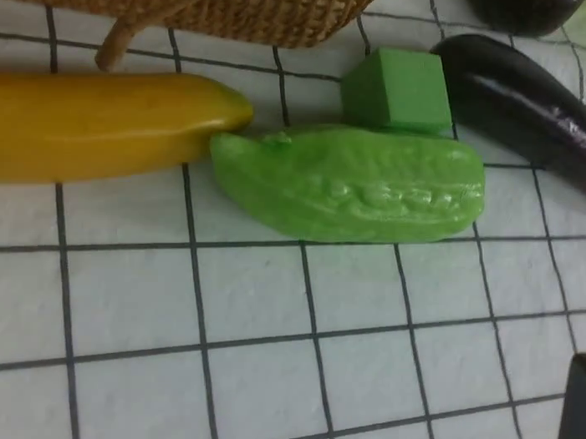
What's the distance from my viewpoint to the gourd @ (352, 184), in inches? 11.2 in
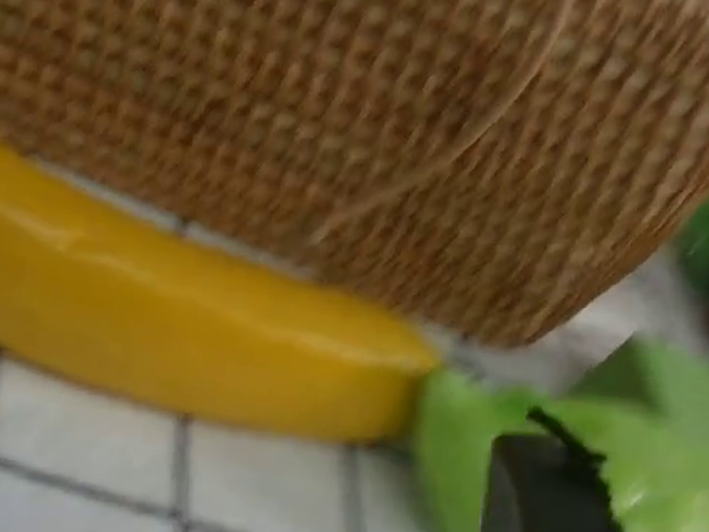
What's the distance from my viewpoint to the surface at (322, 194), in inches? 13.2 in
